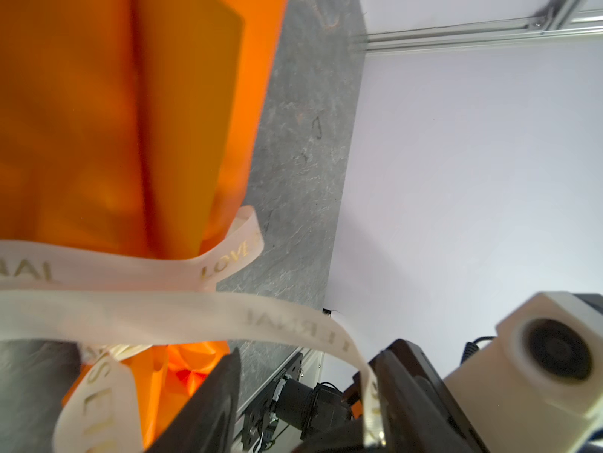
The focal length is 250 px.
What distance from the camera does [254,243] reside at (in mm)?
154

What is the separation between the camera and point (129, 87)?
9.3cm

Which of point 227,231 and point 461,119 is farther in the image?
point 461,119

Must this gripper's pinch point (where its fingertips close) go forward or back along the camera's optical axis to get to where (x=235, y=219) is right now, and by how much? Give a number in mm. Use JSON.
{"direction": "forward", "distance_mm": 49}

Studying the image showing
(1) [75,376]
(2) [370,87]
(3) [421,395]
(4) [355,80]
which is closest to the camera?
(3) [421,395]

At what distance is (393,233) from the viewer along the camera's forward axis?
0.70 m

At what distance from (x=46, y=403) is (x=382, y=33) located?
845mm

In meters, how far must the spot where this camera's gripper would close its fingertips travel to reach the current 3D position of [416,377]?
0.08

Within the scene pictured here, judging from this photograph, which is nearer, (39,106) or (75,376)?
(39,106)

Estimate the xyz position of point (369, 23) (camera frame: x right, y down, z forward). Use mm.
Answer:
(172, -478, 634)

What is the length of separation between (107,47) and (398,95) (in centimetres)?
72.3

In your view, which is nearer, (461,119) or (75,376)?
(75,376)

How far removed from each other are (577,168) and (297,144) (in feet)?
2.02

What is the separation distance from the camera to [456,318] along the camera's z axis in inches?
25.56

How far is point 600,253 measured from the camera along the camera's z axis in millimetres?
533

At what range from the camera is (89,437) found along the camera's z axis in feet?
0.31

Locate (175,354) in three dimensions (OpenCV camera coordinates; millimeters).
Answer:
(-77, 73, 157)

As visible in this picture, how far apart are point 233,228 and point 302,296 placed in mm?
404

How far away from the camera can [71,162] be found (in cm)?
9.2

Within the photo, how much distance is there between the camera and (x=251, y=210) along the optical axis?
0.519ft

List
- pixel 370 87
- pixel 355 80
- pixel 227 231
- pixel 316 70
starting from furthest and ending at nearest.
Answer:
pixel 370 87 > pixel 355 80 > pixel 316 70 > pixel 227 231

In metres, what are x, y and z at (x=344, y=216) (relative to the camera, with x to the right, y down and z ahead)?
(0.127, -0.027, 0.747)

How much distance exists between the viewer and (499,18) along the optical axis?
0.56 m

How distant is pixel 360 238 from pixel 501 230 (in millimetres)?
332

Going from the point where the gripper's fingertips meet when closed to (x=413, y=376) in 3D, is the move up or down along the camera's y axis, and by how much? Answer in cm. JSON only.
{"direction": "down", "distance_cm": 2.7}

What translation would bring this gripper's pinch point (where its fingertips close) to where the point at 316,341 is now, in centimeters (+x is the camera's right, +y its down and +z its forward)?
(0.6, -0.9, 0.3)

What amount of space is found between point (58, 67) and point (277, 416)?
1.706 ft
